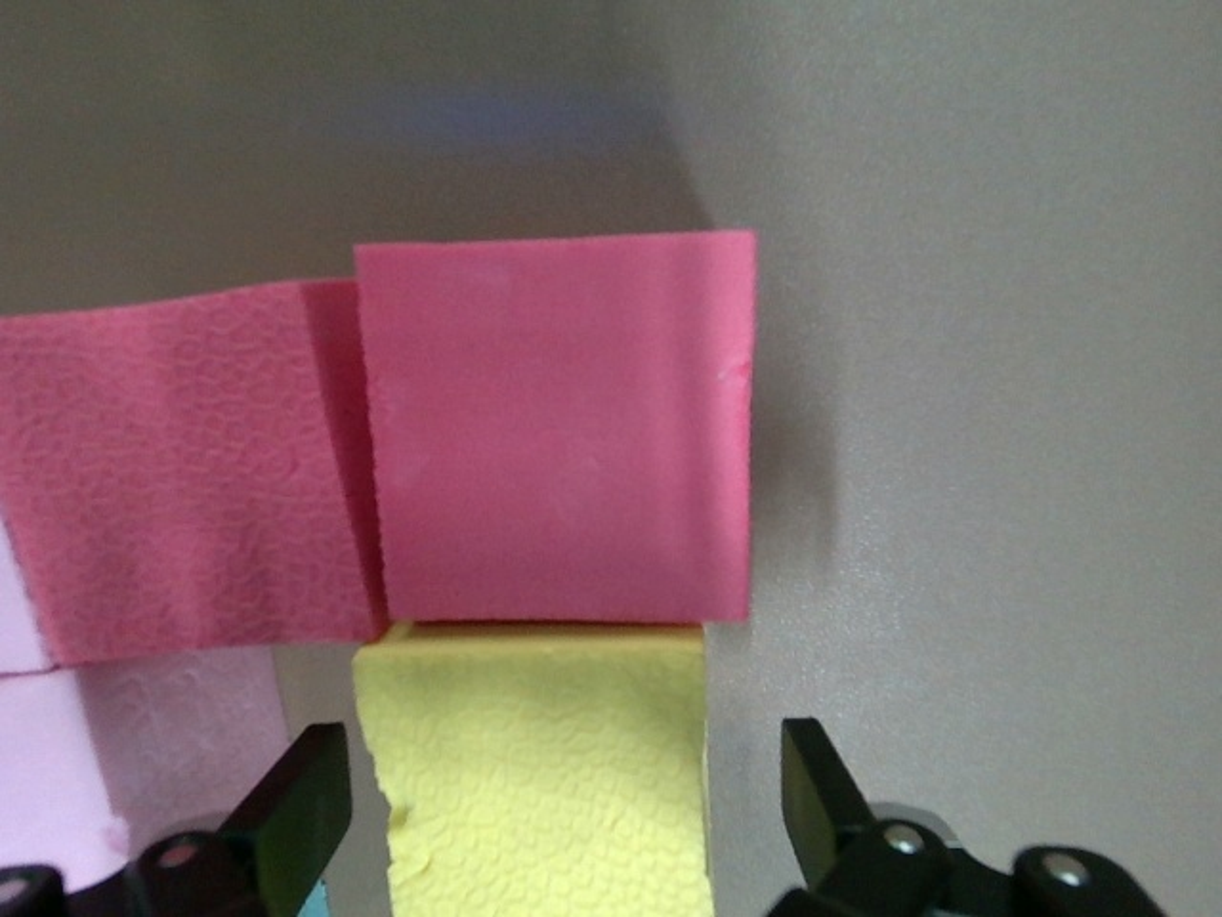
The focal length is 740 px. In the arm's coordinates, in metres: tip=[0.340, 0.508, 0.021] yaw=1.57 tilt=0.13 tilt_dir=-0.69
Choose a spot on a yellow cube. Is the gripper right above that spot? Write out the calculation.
Yellow cube: at (545, 776)
Going straight down, the gripper lands at: (566, 730)
Gap right in the picture: about 0.002 m
Gap up in the picture: about 0.017 m, after correcting for the viewing angle (in raw pixels, the point is below the landing spot)
Picture right, in the arm's axes = (cos(yaw), sin(yaw)) = (cos(1.57), sin(1.57)) = (0.001, 1.000)
Picture up, in the arm's axes = (-sin(yaw), cos(yaw)) = (-1.000, 0.001)
Move = gap right * picture right + gap up * picture up = 0.002 * (0.001, 1.000) + 0.017 * (-1.000, 0.001) = (-0.017, 0.002) m
Goal = tip + move = (0.340, 0.508) + (-0.017, 0.002) = (0.323, 0.510) m
Length of the move = sqrt((-0.017)^2 + 0.002^2) = 0.017 m
Lined up (within 0.02 m)? 0.017 < 0.02, so yes
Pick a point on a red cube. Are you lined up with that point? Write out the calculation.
Red cube: at (552, 447)
Going straight down, the gripper lands at: (566, 730)
Gap right in the picture: about 0.004 m
Gap up in the picture: about 0.072 m
Picture right, in the arm's axes = (cos(yaw), sin(yaw)) = (cos(1.57), sin(1.57)) = (0.001, 1.000)
Picture up, in the arm's axes = (-sin(yaw), cos(yaw)) = (-1.000, 0.001)
Move = gap right * picture right + gap up * picture up = 0.004 * (0.001, 1.000) + 0.072 * (-1.000, 0.001) = (-0.072, 0.004) m
Goal = tip + move = (0.340, 0.508) + (-0.072, 0.004) = (0.268, 0.512) m
Length of the move = sqrt((-0.072)^2 + 0.004^2) = 0.072 m
Lined up (within 0.02 m)? 0.072 >= 0.02, so no
